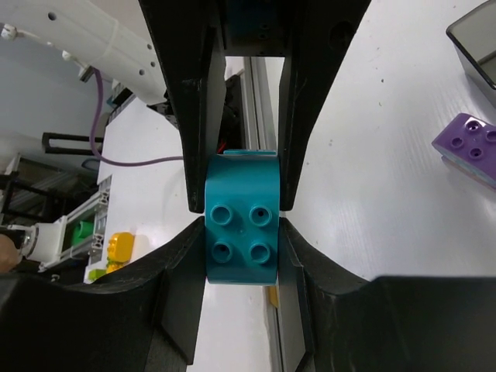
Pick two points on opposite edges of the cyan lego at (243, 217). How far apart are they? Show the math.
Actual span ≈ 3.1 cm
Edge pixels: (204, 217), (278, 217)
Apparent span = 278 − 204 = 74 px
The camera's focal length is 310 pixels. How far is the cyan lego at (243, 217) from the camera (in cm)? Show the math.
Depth = focal length × actual span ÷ apparent span = 310 × 3.1 ÷ 74 = 13.0 cm
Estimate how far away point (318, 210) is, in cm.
37.4
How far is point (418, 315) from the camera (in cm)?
3.1
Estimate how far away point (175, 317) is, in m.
0.084
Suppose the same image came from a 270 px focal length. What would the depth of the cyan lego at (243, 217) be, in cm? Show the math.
Depth = focal length × actual span ÷ apparent span = 270 × 3.1 ÷ 74 = 11.3 cm
